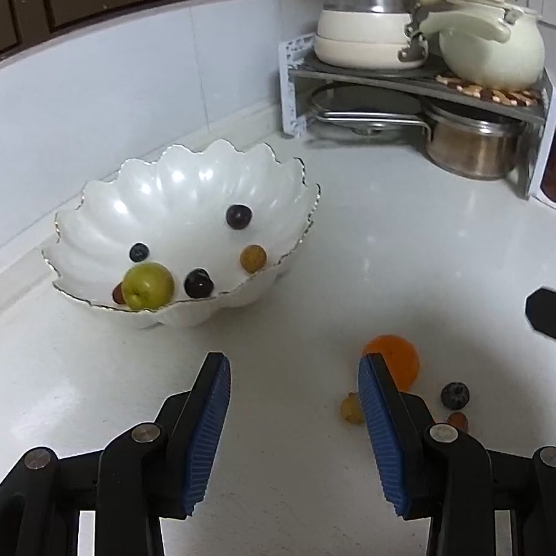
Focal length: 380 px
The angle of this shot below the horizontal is 44°.
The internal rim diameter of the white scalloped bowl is 10.3 inches.
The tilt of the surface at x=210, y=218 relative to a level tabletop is 5°.
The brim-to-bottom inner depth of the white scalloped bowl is 2.3 inches.
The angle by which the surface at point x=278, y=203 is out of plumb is 44°.
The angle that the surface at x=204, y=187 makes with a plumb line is 46°.
